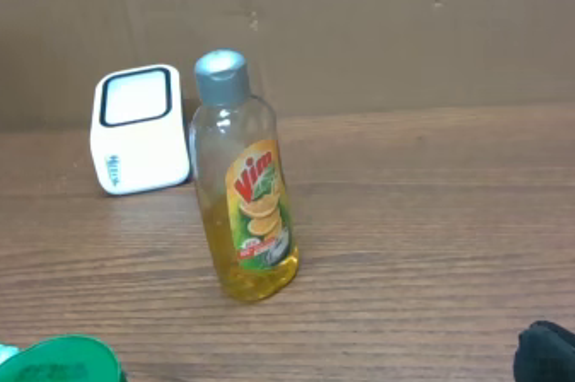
Input: Gripper needs to go left or right to reach the yellow bottle at [232, 130]?
Output: left
Input: Does the TCP fall short of the yellow bottle at [232, 130] after 510 millimetres along its heading? Answer yes or no.
Output: No
